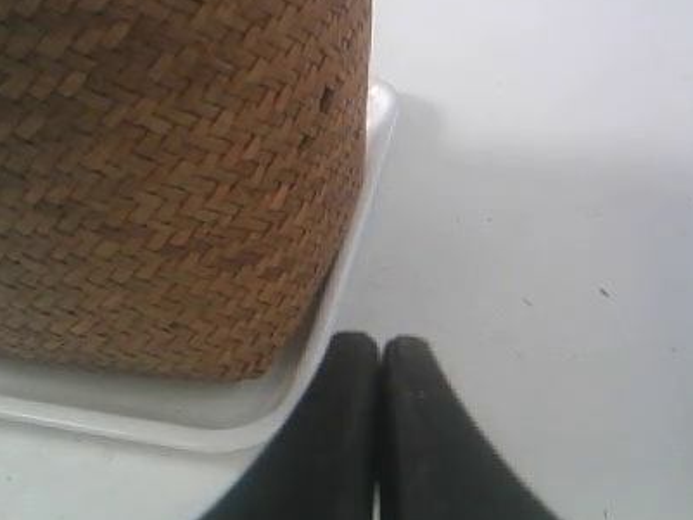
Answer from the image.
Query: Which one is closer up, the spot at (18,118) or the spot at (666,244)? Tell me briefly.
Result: The spot at (18,118), it seems.
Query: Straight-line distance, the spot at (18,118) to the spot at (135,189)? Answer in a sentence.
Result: That's roughly 0.04 m.
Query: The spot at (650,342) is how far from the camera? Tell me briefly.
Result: 0.34 m.
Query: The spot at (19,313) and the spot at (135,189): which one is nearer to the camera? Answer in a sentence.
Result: The spot at (135,189) is closer to the camera.
